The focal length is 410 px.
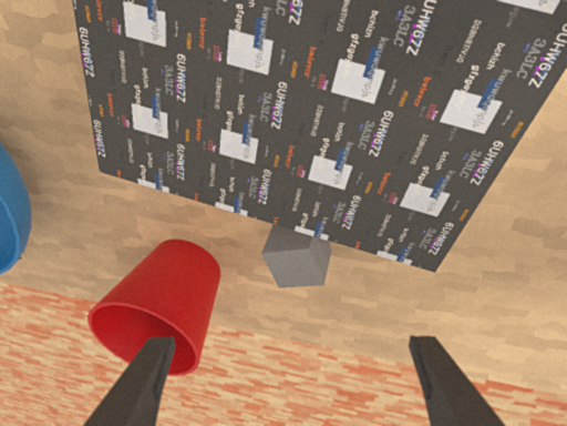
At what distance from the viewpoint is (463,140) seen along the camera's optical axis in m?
0.201

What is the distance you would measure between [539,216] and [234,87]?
0.655ft

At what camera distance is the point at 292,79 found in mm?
203

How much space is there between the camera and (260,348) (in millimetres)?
2061

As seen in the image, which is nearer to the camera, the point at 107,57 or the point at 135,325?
the point at 107,57

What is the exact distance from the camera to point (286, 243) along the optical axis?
0.281 metres

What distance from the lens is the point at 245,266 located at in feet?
1.145

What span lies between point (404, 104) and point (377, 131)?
1.9 centimetres

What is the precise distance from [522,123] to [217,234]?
8.87 inches

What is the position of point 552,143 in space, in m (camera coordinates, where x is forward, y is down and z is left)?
(0.223, -0.038, -0.146)

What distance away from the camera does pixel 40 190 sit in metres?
0.352

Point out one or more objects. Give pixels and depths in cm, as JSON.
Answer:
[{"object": "cup", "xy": [166, 294], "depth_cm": 29.3}, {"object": "book", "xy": [322, 108], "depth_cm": 20.9}, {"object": "cube", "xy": [296, 257], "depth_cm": 27.6}]

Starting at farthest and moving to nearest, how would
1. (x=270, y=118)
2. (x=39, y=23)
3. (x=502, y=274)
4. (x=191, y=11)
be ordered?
(x=502, y=274), (x=39, y=23), (x=270, y=118), (x=191, y=11)

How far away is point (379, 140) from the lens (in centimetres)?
21.2

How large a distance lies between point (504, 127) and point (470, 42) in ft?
0.145

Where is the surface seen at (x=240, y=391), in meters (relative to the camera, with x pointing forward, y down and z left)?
(2.397, 1.039, 0.249)

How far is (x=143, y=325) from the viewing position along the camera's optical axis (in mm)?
351

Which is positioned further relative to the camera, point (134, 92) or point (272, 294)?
point (272, 294)
